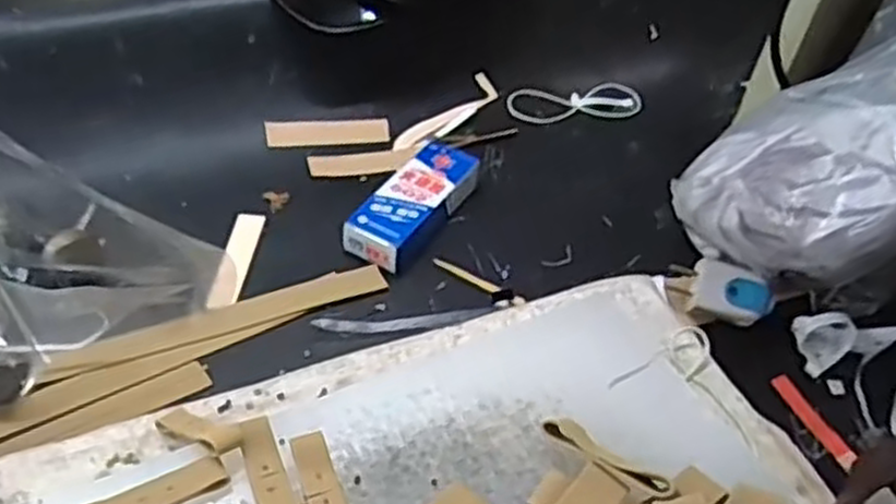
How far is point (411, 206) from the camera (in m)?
0.53
